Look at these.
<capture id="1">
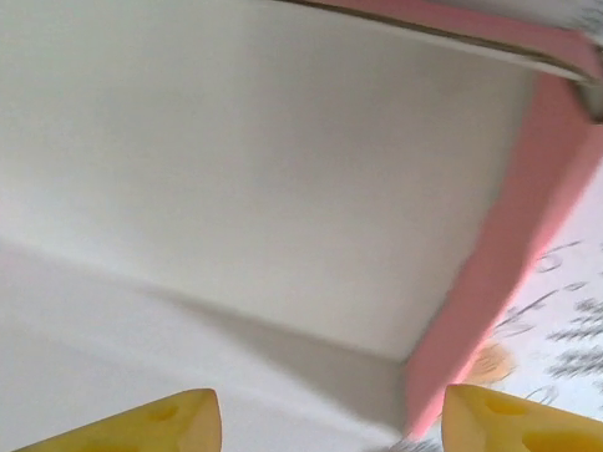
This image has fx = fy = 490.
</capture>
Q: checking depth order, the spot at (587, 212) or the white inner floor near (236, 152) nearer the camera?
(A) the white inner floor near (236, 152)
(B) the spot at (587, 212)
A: (B)
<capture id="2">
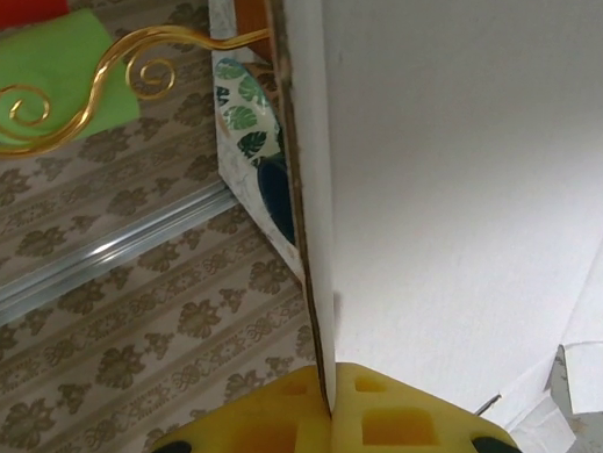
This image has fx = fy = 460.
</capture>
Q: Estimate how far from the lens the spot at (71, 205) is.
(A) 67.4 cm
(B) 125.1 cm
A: (A)
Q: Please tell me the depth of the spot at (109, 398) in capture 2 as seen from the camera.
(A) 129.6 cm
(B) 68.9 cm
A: (B)
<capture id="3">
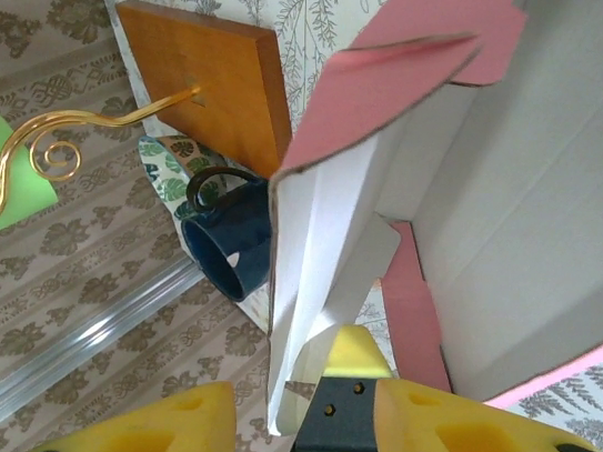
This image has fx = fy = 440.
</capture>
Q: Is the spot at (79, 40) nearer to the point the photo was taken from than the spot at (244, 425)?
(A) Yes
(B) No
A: (A)
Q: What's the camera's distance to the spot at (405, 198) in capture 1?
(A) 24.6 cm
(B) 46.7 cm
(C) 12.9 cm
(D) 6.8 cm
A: (C)
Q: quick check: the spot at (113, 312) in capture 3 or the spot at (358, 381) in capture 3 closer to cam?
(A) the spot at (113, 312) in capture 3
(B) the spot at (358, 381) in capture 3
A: (B)
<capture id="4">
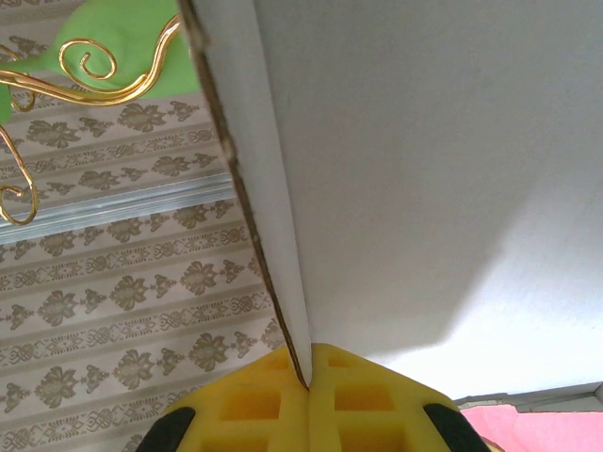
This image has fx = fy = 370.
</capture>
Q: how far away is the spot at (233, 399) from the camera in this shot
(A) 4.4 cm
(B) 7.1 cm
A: (B)
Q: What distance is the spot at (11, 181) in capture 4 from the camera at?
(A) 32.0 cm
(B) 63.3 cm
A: (B)
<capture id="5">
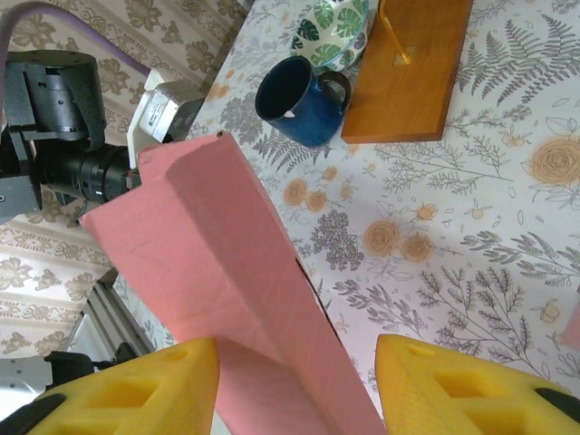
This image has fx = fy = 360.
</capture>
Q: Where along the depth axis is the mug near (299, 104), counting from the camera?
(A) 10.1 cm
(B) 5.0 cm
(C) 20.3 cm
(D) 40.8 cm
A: (D)
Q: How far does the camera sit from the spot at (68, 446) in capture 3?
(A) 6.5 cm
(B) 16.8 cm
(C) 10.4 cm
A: (A)
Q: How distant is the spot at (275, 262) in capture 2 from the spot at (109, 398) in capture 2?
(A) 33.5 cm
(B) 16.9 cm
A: (A)
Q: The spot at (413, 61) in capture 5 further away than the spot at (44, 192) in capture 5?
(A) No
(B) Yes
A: (A)
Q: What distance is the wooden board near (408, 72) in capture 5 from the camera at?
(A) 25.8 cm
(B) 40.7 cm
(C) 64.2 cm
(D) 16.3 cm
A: (B)
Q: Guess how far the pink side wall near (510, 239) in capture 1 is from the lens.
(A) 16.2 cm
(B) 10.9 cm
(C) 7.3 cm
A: (B)
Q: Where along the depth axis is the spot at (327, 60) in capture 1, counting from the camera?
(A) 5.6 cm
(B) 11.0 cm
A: (B)
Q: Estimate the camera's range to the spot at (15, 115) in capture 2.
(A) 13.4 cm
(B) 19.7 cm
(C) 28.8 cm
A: (C)
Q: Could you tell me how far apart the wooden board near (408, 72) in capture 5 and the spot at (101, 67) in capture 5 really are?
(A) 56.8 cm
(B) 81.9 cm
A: (A)
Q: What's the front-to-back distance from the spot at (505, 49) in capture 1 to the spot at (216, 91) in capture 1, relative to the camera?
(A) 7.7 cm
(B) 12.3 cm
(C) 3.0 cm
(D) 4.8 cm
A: (D)
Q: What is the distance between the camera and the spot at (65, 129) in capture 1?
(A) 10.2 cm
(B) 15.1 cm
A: (B)
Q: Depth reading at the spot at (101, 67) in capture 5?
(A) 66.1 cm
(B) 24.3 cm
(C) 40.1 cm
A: (A)
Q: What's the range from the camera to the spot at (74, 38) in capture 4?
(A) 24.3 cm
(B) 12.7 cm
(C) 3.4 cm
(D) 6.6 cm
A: (A)
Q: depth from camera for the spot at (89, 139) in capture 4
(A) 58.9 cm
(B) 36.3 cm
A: (A)
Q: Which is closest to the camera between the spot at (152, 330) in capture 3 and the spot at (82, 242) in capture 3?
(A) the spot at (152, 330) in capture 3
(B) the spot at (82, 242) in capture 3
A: (B)
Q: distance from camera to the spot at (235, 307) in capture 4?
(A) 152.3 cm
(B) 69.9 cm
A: (B)
